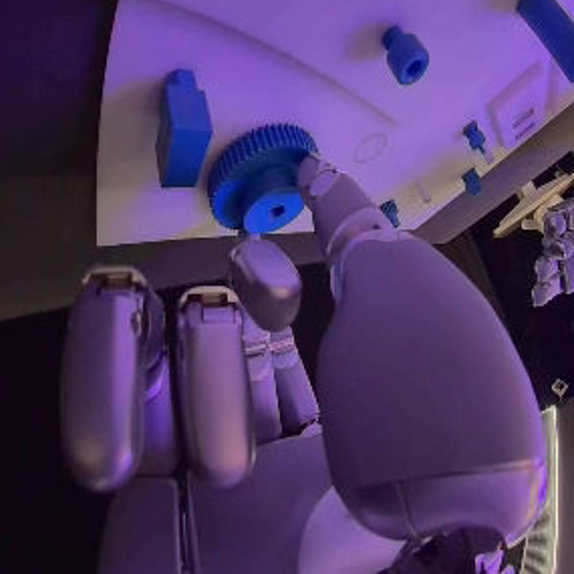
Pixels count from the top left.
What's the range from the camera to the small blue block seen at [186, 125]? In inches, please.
Somewhere near 3 inches.
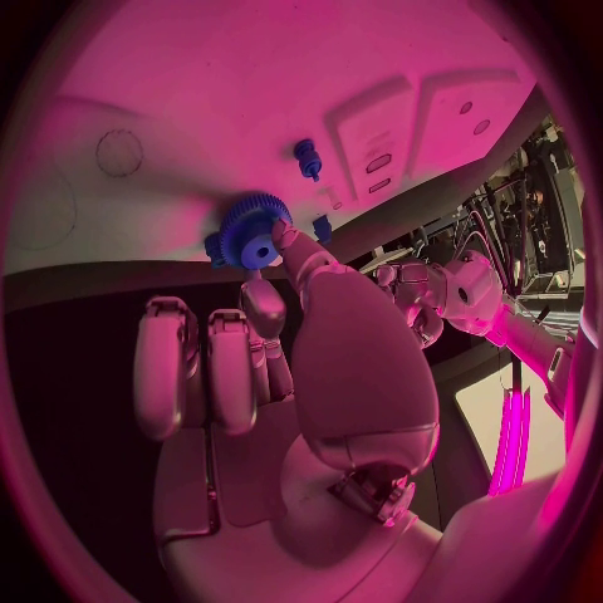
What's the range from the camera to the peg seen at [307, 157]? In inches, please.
Somewhere near 3 inches.
